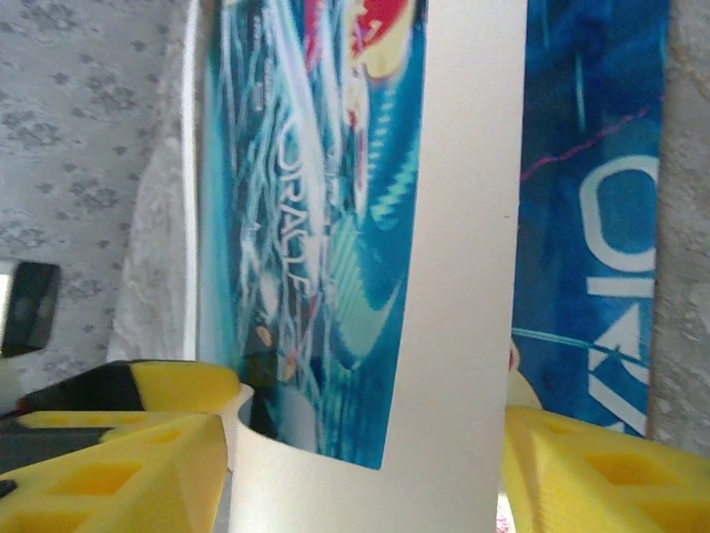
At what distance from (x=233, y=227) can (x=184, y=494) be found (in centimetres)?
21.9

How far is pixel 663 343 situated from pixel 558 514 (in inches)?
2.29

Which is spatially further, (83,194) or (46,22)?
(83,194)

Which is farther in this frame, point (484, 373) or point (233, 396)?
point (233, 396)

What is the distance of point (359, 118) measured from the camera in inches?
7.57

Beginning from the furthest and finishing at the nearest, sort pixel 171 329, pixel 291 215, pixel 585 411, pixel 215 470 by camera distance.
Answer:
1. pixel 171 329
2. pixel 291 215
3. pixel 585 411
4. pixel 215 470

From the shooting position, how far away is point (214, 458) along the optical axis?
0.090 metres

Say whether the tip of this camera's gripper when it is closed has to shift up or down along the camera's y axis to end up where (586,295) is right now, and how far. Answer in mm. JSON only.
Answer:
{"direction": "up", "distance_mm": 28}

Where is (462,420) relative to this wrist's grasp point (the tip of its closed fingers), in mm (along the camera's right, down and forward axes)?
(27, 5, 21)

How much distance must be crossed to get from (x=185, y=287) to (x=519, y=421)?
307mm

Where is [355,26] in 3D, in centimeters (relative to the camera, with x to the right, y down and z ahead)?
(0.0, -11.1, 19.9)

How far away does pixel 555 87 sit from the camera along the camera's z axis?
127mm

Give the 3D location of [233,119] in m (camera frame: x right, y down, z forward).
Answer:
(-0.083, -0.100, 0.291)

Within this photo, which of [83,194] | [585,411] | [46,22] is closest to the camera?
[585,411]

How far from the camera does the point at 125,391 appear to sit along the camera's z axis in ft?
0.721

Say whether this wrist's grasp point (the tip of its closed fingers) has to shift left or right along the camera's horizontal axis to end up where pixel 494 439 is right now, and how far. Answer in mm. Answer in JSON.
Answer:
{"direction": "right", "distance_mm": 33}

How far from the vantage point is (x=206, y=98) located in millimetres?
325

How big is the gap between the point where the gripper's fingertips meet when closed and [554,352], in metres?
0.062

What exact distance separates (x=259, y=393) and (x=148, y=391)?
0.057 metres

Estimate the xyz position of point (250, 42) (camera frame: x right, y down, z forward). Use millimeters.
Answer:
(-69, -146, 281)

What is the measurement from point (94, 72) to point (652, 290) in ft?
1.736

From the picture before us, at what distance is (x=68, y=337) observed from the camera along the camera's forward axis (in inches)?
20.96

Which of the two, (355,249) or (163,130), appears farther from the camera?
(163,130)

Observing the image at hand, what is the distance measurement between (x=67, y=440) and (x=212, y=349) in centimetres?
16.2

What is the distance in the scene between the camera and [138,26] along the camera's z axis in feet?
1.488

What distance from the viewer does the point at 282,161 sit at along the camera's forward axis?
240 millimetres

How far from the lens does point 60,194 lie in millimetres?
470
